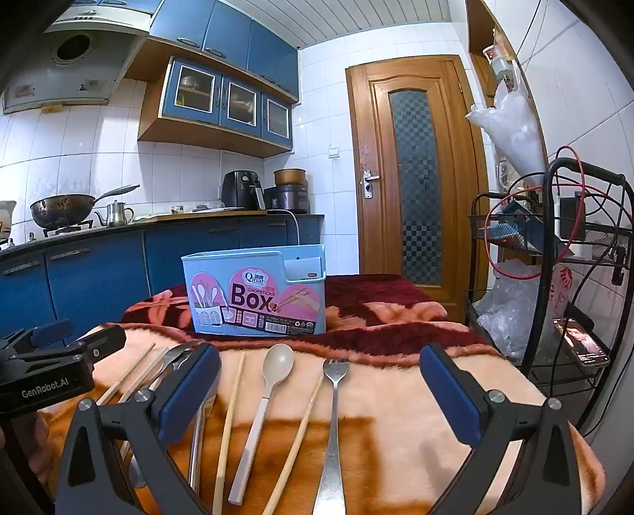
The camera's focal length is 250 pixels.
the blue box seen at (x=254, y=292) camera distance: 28.2 centimeters
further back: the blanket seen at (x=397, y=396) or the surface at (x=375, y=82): The surface at (x=375, y=82)
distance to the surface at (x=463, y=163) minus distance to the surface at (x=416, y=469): 110.4 centimeters
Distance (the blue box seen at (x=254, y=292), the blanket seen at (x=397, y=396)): 19.5 centimeters
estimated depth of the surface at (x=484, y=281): 122.2 centimeters
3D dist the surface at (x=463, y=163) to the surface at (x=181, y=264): 154.6 centimeters
